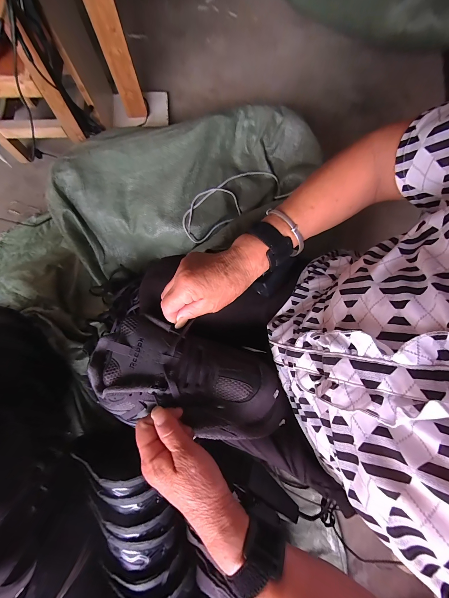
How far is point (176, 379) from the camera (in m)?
0.27
